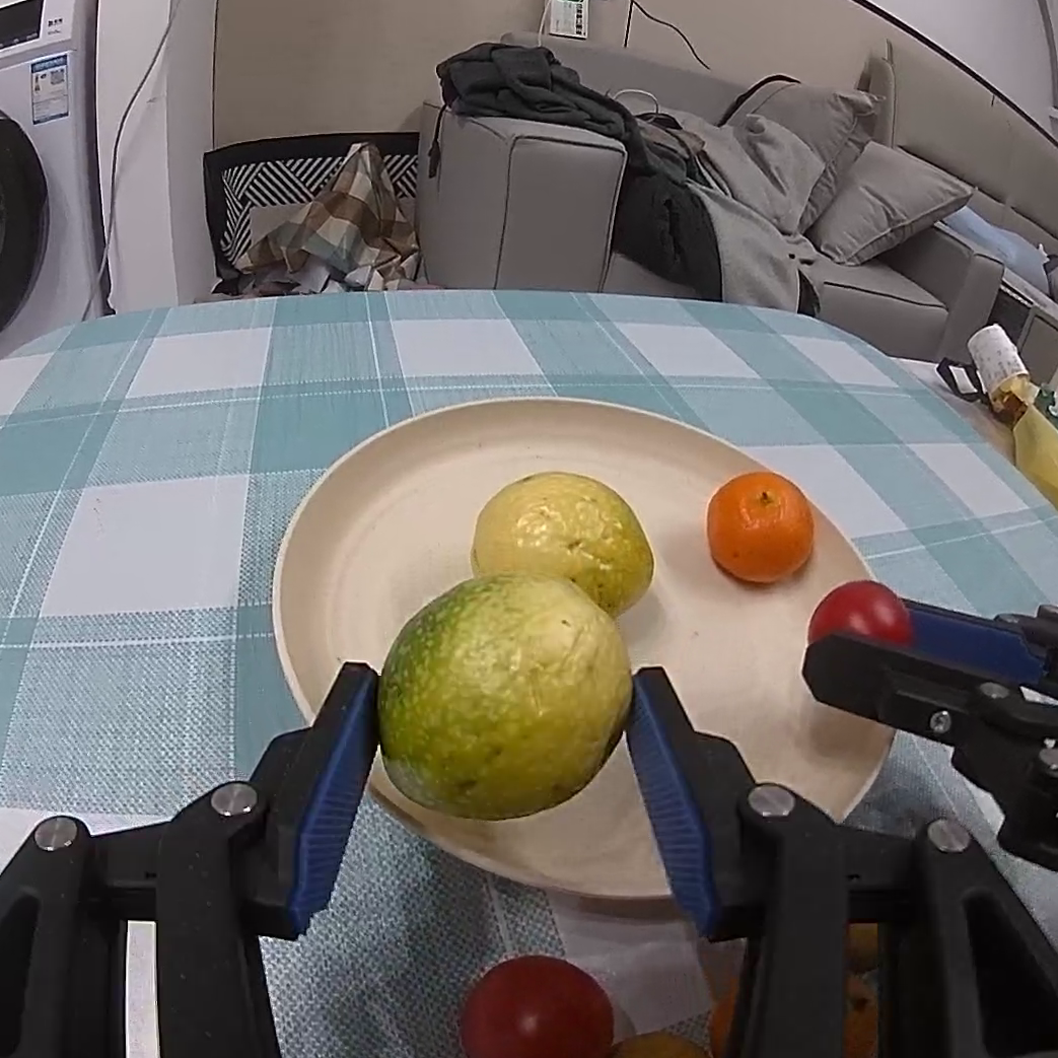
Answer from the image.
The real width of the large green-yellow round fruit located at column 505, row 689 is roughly 1.7 inches.
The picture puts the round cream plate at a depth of 8.2 inches.
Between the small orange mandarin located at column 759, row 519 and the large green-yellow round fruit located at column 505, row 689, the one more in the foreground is the large green-yellow round fruit.
